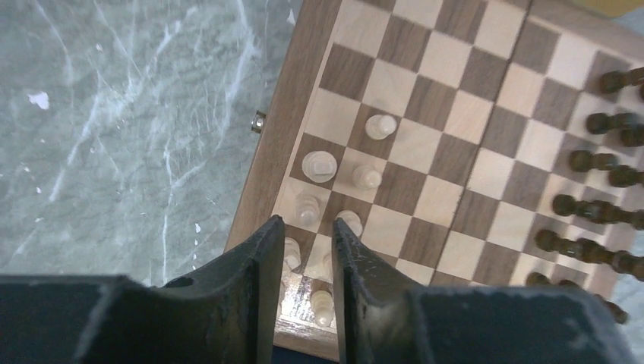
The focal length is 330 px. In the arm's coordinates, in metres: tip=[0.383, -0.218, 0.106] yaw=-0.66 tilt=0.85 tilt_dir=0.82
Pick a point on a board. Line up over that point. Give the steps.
Board: pixel (479, 73)
Going straight down, the gripper lands at: (301, 205)
Gap right in the image ≈ 0.121 m
Gap up in the image ≈ 0.091 m
Image right, in the arm's axes = (cos(yaw), sin(yaw)) = (cos(-0.66), sin(-0.66)) = (0.790, -0.613)
Image up, in the arm's axes = (-sin(yaw), cos(yaw)) = (0.613, 0.790)
Move = gap right × image right + gap up × image up = 0.121 × (0.790, -0.613) + 0.091 × (0.613, 0.790) = (0.151, -0.002) m
New position = tip + move = (0.383, -0.218) + (0.151, -0.002) = (0.534, -0.220) m
Distance to move = √(0.151² + (-0.002)²) = 0.151 m
Lined up to begin with (within 0.02 m)? 0.151 ≥ 0.02, so no
